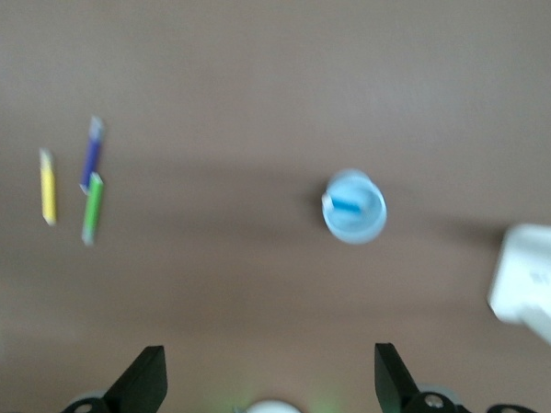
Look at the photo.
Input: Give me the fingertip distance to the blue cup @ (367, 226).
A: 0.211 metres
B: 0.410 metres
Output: B
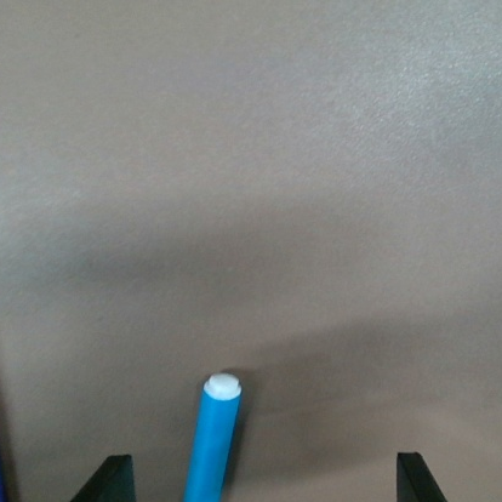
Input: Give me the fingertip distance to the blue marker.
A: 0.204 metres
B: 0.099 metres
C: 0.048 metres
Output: C
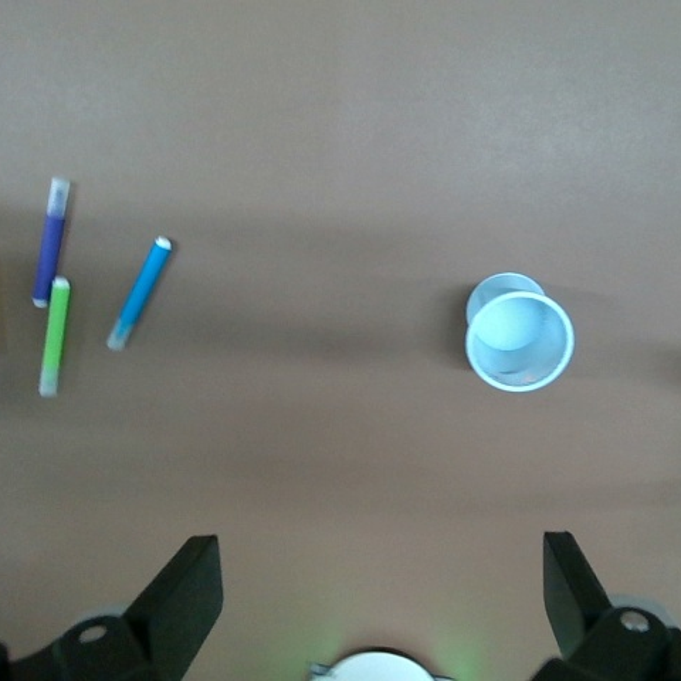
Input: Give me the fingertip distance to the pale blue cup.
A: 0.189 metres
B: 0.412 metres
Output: B
